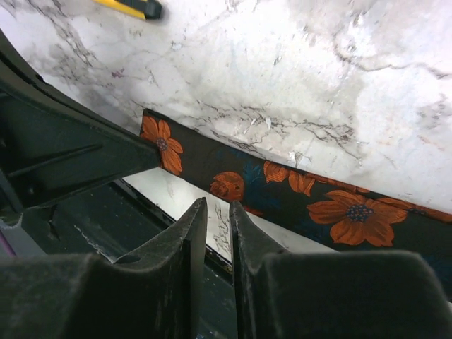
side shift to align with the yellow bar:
Left: 2.4 in
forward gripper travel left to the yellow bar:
4.8 in
